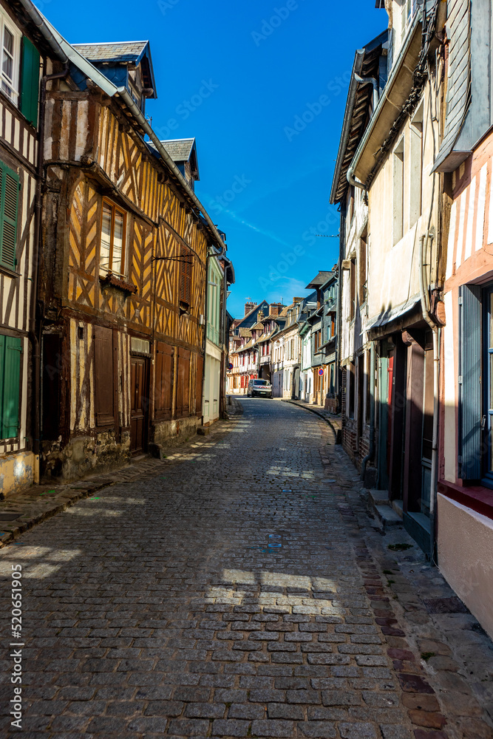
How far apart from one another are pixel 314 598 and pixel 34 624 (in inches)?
78.0

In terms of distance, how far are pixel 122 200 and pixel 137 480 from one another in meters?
4.86

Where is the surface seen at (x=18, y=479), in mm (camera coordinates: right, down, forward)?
(-3020, 1461, 6801)

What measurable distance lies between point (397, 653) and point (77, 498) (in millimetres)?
4931

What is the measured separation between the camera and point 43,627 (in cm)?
338

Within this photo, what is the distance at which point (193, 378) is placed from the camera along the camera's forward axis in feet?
50.1

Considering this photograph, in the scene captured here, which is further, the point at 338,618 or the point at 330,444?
the point at 330,444

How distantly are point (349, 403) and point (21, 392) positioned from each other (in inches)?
313

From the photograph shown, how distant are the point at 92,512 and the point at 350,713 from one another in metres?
4.47

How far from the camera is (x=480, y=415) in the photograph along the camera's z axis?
12.4 feet

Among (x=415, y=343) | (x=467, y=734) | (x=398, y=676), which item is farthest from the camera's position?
(x=415, y=343)

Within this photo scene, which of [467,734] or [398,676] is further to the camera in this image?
[398,676]

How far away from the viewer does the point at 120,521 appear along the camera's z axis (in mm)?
5934

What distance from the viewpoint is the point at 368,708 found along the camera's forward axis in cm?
257

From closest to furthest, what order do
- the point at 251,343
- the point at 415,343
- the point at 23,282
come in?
the point at 415,343 < the point at 23,282 < the point at 251,343

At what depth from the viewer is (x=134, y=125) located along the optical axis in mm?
9398

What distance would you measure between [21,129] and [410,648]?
741 centimetres

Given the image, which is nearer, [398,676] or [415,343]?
[398,676]

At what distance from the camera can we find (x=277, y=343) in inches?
1800

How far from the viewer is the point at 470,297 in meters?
3.88

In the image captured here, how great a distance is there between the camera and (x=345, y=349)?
14570mm

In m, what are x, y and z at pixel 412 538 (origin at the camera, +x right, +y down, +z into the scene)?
(1.70, 1.73, 5.28)

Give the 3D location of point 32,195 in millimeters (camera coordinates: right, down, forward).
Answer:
(-3006, -2450, 7238)
